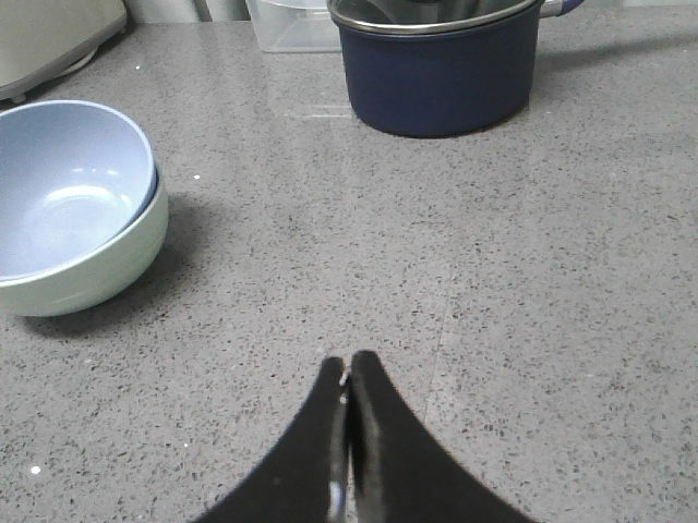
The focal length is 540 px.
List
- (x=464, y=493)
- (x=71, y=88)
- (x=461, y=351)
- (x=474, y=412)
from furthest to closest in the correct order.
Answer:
(x=71, y=88) → (x=461, y=351) → (x=474, y=412) → (x=464, y=493)

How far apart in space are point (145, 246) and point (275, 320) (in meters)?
0.09

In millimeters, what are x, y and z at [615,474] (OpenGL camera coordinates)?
(111, -93, -222)

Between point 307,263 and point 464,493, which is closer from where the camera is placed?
point 464,493

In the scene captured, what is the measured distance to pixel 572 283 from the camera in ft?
0.98

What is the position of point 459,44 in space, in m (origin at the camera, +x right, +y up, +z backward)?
(0.079, 0.142, -0.375)

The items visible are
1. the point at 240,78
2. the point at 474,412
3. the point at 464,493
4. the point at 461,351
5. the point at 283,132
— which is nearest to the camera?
the point at 464,493

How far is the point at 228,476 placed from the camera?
0.800 feet

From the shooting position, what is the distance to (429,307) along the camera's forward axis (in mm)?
300

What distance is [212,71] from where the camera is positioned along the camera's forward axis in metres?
0.58

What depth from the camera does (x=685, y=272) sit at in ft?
0.97

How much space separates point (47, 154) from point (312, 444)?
35.9cm

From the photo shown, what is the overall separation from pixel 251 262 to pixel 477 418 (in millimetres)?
172

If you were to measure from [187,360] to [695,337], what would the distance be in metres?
0.26

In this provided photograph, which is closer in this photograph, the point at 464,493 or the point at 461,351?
the point at 464,493

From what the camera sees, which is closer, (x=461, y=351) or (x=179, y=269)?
(x=461, y=351)

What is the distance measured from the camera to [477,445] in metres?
0.24

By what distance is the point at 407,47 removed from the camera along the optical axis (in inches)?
14.97

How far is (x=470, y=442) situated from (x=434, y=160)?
0.23 m

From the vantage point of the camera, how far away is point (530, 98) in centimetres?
45.4

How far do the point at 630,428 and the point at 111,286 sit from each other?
0.27 m

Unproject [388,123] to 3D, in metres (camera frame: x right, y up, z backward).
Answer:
(0.035, 0.101, -0.434)

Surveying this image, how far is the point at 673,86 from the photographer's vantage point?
0.44 m
